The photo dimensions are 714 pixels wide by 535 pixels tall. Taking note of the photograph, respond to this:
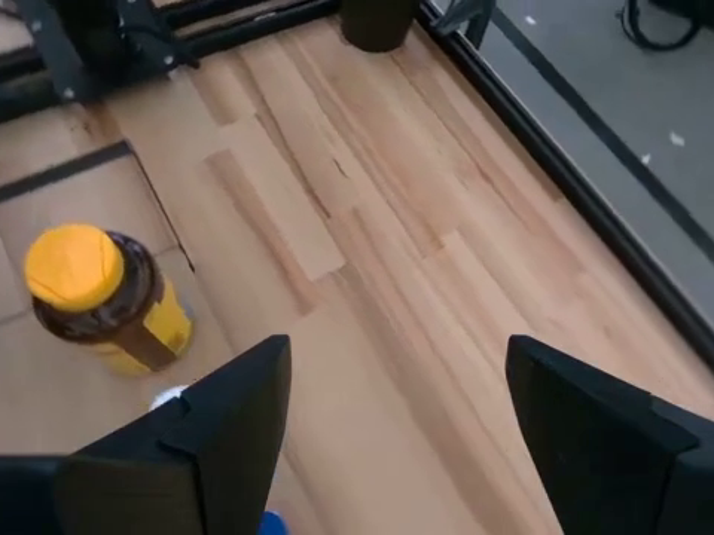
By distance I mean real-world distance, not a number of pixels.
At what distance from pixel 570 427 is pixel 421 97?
545 millimetres

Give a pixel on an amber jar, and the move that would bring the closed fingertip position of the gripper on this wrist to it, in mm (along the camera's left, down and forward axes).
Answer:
[107,297], offset (152, -2, 165)

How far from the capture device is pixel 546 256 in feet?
1.64

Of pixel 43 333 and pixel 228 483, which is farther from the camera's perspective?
pixel 43 333

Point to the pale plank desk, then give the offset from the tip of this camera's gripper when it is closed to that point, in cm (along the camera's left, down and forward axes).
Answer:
[378, 253], offset (-1.0, -3.3, 37.6)

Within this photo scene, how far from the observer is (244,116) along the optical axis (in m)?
0.54

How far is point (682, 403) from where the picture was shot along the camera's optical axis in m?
0.45

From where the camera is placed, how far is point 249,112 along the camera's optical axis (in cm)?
54.2

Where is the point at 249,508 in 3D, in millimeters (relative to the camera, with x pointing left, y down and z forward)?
(18, 40, 79)

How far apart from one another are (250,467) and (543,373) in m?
0.05

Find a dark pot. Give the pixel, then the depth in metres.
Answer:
(378, 21), 0.555 metres

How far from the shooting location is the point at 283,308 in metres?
0.45

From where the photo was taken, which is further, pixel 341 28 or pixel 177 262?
pixel 341 28

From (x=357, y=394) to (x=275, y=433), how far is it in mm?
343

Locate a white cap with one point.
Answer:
(167, 396)

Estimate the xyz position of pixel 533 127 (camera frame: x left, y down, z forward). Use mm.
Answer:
(-201, -160, 552)

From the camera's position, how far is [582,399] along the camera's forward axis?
0.08m

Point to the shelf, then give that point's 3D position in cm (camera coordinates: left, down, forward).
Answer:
(30,186), at (18.8, -4.7, 27.8)

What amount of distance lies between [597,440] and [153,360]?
335 millimetres

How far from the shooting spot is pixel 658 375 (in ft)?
1.51

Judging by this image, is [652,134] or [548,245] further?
[652,134]

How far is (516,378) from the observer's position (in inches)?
4.03
